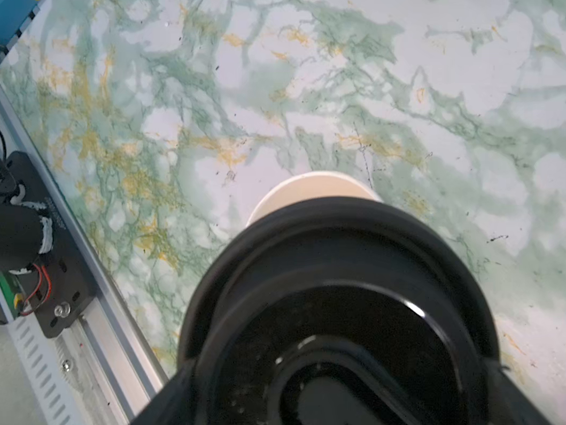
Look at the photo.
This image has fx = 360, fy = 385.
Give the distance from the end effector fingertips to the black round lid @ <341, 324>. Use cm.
2 centimeters
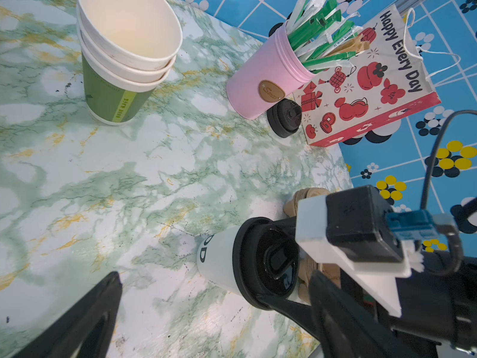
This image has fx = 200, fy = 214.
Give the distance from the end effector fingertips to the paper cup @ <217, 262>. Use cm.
15 centimeters
